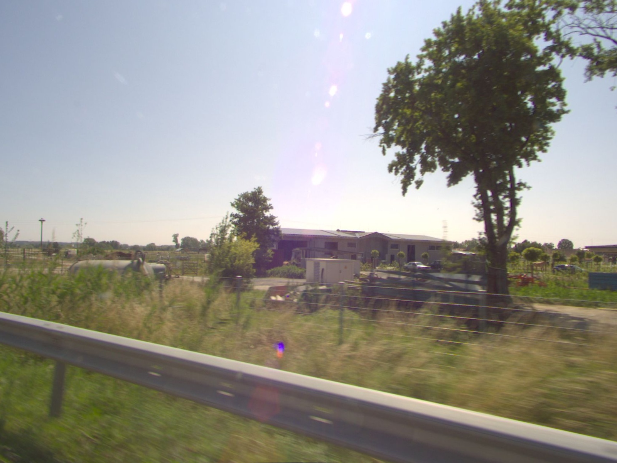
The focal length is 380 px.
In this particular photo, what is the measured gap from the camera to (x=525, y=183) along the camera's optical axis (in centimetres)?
2024

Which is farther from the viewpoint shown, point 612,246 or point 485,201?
point 612,246

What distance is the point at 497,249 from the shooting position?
21080 millimetres

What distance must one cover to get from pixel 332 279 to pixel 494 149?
13090 millimetres

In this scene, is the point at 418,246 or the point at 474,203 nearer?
the point at 474,203

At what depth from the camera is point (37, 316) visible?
6394 mm

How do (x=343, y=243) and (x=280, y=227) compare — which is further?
(x=343, y=243)

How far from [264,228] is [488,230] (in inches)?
903

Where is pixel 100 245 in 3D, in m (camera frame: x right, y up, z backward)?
(-37.59, -2.46, -67.00)

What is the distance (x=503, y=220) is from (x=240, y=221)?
25.0 meters

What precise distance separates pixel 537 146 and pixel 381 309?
13.8m

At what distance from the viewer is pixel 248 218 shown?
38.9 m

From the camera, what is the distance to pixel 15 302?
6.70m

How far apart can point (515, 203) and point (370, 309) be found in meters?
11.3

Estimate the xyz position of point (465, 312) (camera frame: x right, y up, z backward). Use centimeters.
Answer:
(501, -249, -1223)

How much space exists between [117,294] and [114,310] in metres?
0.74

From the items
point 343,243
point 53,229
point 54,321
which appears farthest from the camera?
point 343,243

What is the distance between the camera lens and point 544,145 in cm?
2064

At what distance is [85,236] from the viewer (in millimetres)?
18708

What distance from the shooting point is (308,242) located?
68.4 meters

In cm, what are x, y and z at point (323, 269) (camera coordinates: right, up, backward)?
(107, -262, -2704)

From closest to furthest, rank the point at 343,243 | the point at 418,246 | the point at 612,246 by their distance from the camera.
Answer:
1. the point at 612,246
2. the point at 343,243
3. the point at 418,246

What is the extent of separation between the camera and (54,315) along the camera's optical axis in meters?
5.86
